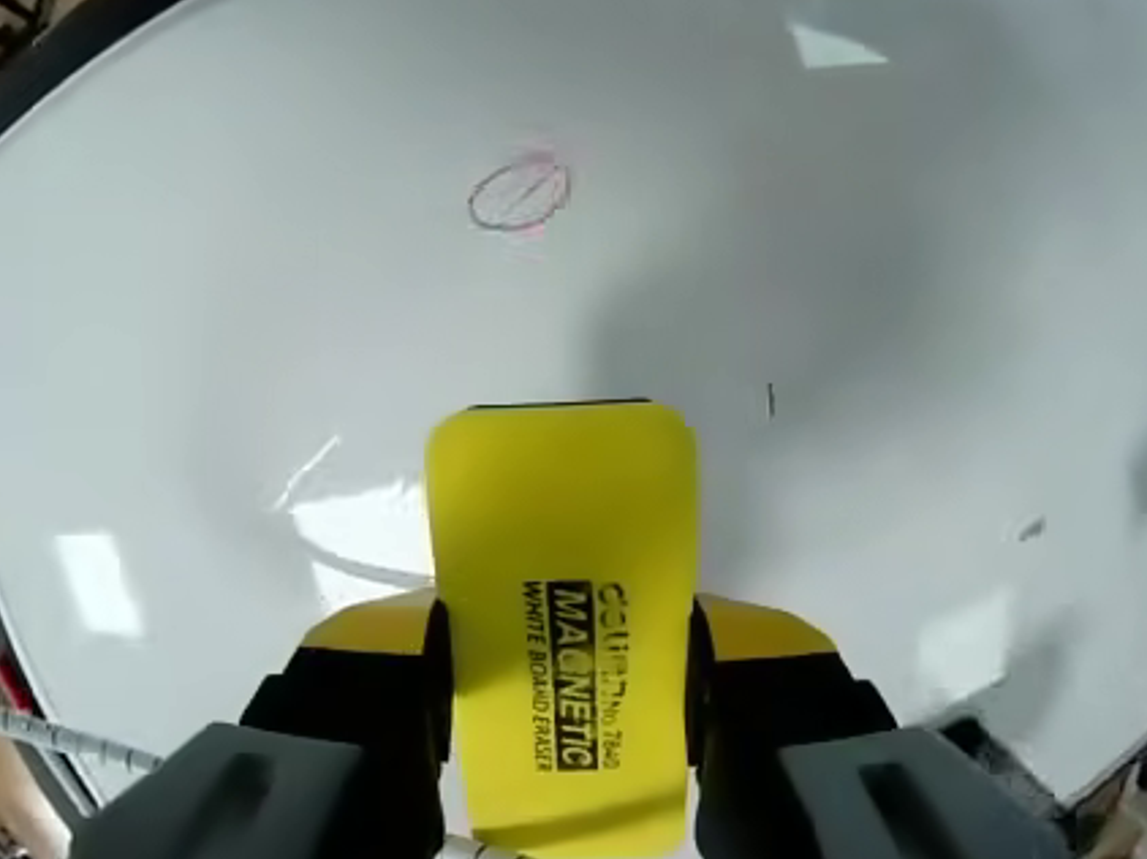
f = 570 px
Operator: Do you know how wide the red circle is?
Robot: 0.034 metres.
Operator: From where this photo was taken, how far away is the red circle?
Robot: 0.185 metres.
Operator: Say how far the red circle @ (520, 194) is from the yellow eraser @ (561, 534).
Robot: 0.124 metres.
